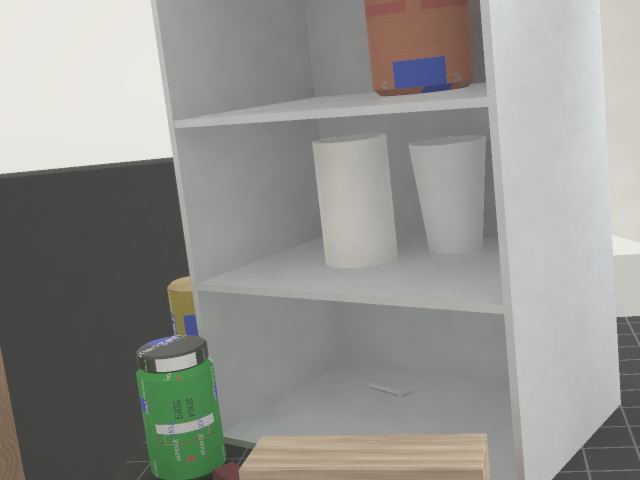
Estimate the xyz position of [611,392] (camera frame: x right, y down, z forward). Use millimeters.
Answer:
(259, 136, 818)

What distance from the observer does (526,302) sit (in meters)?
0.666

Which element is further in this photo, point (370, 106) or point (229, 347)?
point (229, 347)

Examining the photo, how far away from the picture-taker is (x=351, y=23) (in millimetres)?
918

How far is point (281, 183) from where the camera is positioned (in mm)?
922

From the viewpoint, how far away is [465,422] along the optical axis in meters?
0.821

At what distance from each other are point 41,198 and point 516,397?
6.999 ft

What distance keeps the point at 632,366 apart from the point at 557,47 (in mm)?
381

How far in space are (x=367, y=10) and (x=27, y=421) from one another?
226.3 cm

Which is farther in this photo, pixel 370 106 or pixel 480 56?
pixel 480 56

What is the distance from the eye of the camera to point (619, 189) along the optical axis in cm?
556.8

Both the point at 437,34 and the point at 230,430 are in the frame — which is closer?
the point at 437,34

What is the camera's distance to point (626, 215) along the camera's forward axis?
553.4 cm

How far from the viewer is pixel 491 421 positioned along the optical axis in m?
0.817

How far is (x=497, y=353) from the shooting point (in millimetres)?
903

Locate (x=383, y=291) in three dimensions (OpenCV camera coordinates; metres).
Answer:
(0.050, 0.041, 0.725)

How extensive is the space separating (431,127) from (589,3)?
0.197 metres
